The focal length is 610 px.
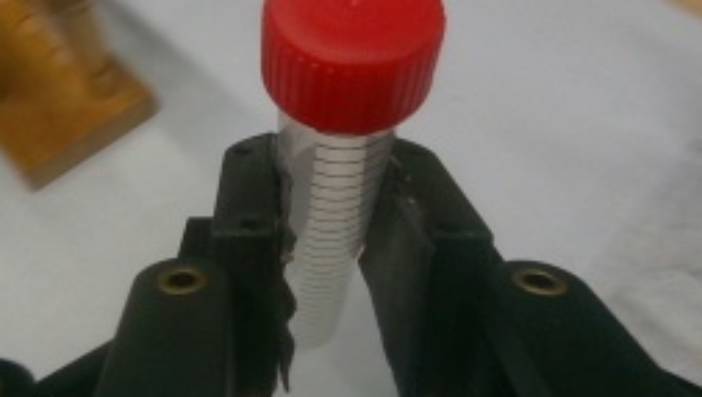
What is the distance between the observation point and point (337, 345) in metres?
0.223

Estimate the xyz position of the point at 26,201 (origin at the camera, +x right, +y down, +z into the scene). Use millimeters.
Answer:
(-136, 2, 237)

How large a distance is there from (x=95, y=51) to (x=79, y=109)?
3.0cm

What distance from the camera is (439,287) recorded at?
0.077m

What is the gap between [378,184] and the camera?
0.279ft

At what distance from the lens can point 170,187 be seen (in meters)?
0.251

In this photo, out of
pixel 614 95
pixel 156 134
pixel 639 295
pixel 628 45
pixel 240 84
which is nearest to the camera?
pixel 639 295

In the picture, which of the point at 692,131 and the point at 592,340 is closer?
the point at 592,340

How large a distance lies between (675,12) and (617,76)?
7.0 centimetres

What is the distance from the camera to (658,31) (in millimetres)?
341

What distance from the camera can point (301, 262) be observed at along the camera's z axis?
0.095 meters

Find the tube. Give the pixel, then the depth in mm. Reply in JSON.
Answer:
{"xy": [339, 187], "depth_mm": 78}

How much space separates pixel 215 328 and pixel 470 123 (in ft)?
0.798

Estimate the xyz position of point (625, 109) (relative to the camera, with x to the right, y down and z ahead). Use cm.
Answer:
(12.9, -4.3, 30.6)

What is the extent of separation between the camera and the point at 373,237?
0.306 feet

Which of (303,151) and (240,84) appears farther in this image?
(240,84)

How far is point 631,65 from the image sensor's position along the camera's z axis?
1.063 ft

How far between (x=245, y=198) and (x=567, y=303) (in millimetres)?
40
